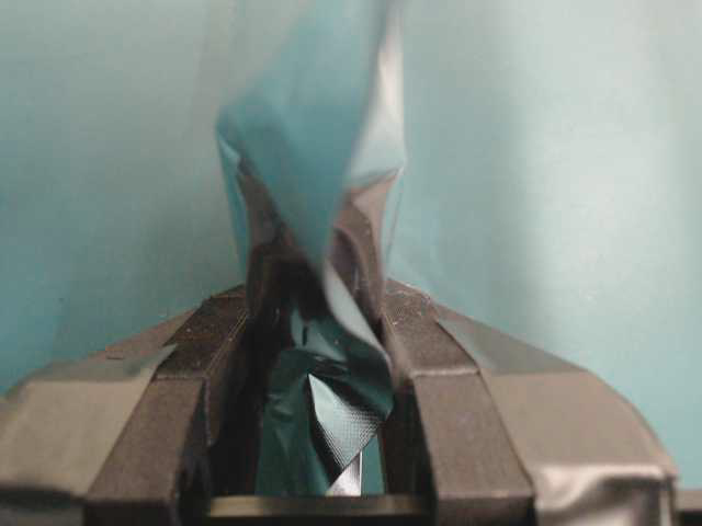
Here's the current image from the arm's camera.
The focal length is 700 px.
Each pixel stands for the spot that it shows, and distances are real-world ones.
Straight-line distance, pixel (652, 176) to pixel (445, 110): 2.0 inches.
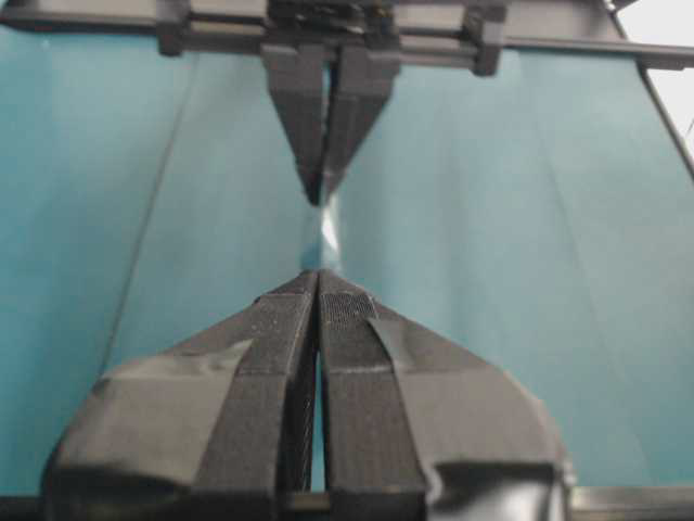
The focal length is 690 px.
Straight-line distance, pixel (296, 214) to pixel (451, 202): 4.8 inches.
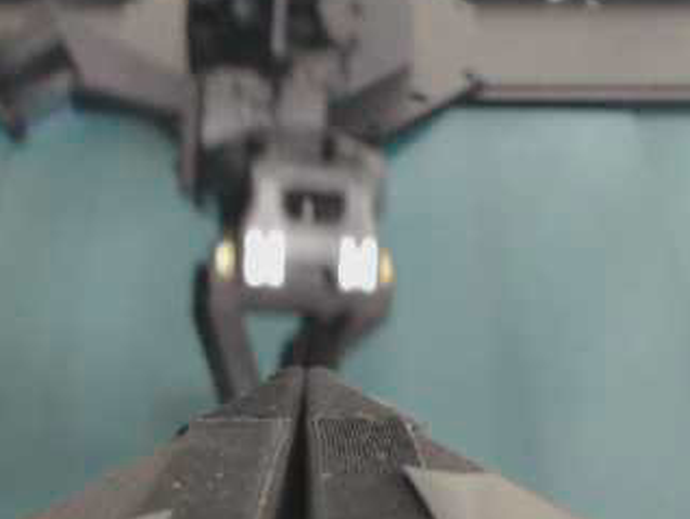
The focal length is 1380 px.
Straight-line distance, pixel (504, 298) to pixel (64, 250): 8.0 inches.
